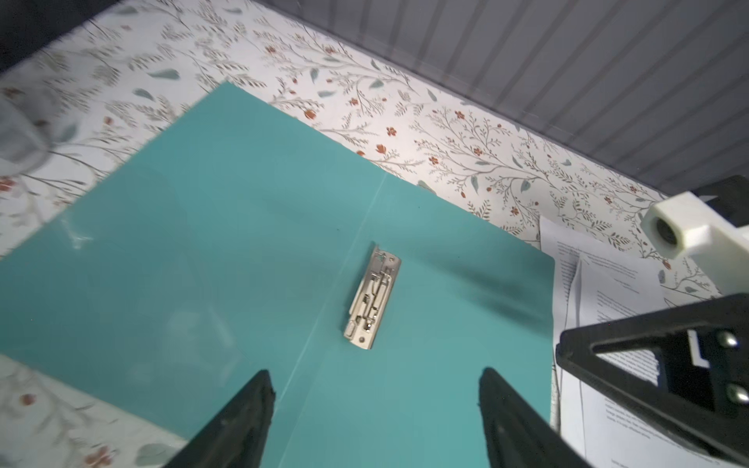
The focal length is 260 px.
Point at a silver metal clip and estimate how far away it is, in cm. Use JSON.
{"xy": [375, 286], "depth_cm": 27.0}
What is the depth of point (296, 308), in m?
0.25
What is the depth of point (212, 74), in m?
0.34
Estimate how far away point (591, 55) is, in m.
0.41
